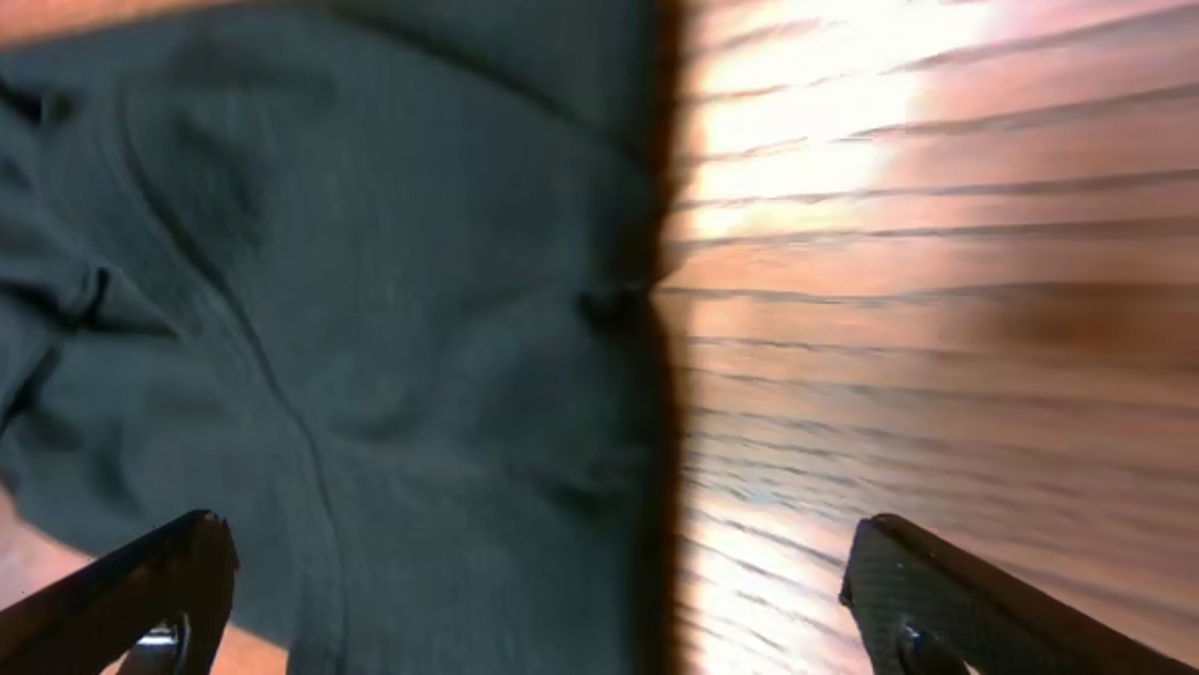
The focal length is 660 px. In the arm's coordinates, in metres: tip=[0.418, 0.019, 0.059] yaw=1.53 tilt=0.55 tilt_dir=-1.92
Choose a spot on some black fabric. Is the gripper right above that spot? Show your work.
Black fabric: pixel (272, 278)
Where the gripper would land: (690, 390)
Error right in the picture ≈ -0.121 m
Error up in the picture ≈ 0.015 m
Picture right, in the arm's axes = (cos(yaw), sin(yaw)) = (cos(1.53), sin(1.53)) = (0.041, 0.999)
Picture up, in the arm's axes = (-sin(yaw), cos(yaw)) = (-0.999, 0.041)
Move = error right × picture right + error up × picture up = -0.121 × (0.041, 0.999) + 0.015 × (-0.999, 0.041) = (-0.020, -0.120) m
Target = tip + move = (0.418, 0.019) + (-0.020, -0.120) = (0.398, -0.101) m
Distance to move = √((-0.020)² + (-0.120)²) = 0.122 m
Lined up (within 0.02 m)? 0.122 ≥ 0.02, so no
